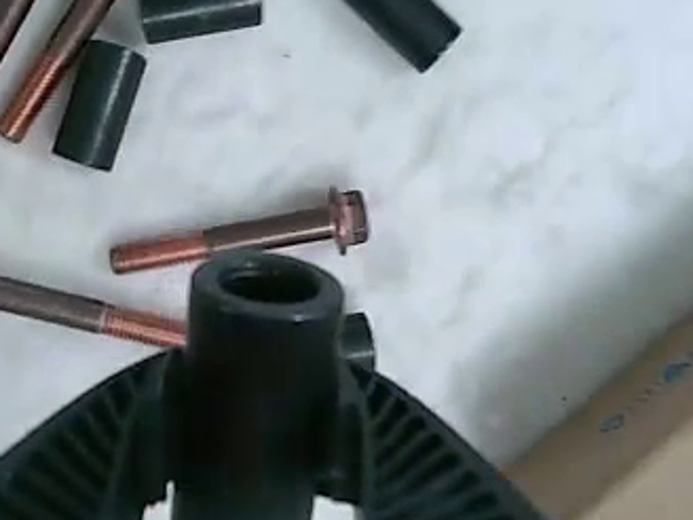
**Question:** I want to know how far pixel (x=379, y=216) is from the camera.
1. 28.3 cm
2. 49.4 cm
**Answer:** 1.

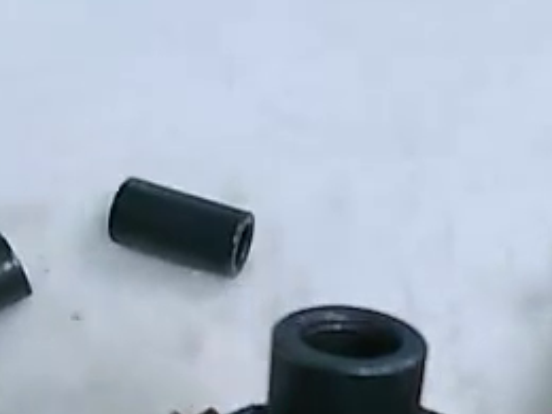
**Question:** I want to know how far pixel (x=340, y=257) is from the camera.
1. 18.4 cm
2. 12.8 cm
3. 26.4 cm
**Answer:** 3.

